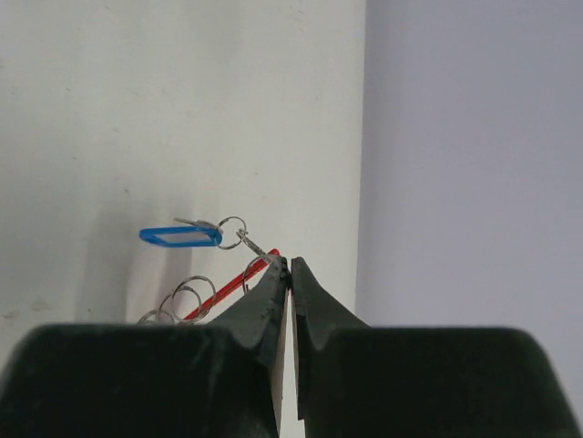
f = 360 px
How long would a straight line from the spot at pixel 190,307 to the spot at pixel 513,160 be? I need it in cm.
51
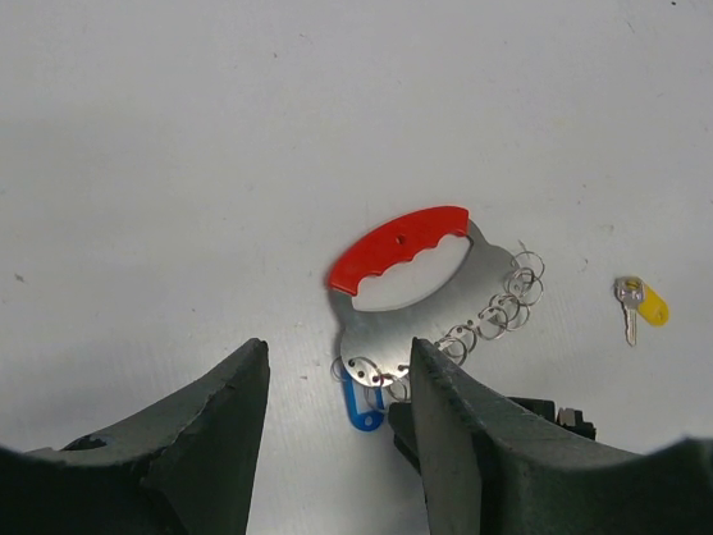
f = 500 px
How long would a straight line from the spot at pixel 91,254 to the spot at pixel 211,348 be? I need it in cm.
8
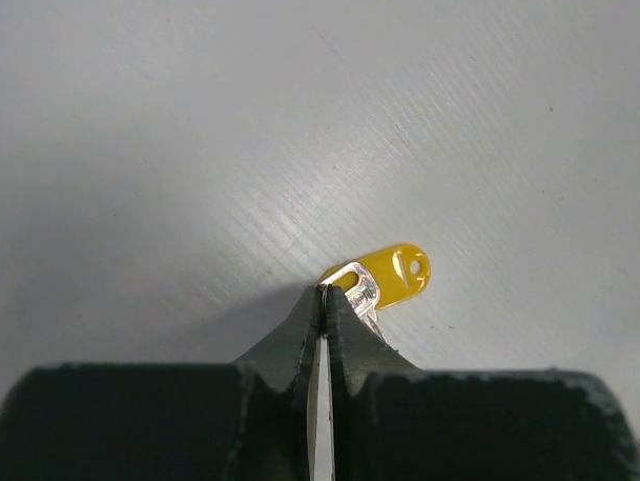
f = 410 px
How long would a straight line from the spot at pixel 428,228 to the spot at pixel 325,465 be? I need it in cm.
10
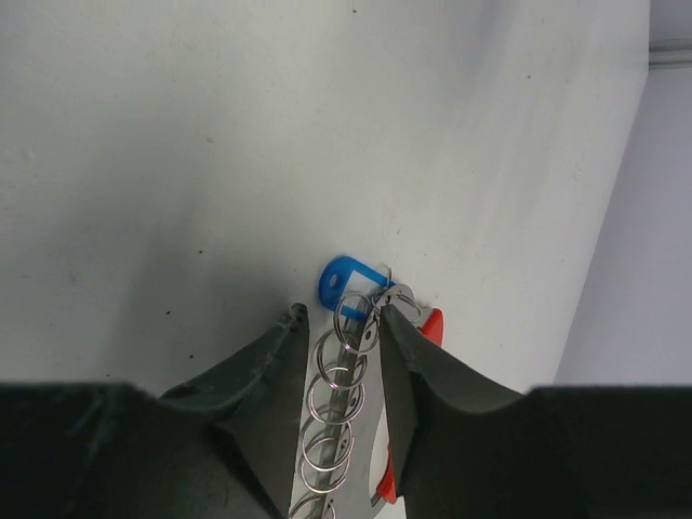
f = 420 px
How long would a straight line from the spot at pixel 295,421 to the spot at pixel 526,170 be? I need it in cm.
27
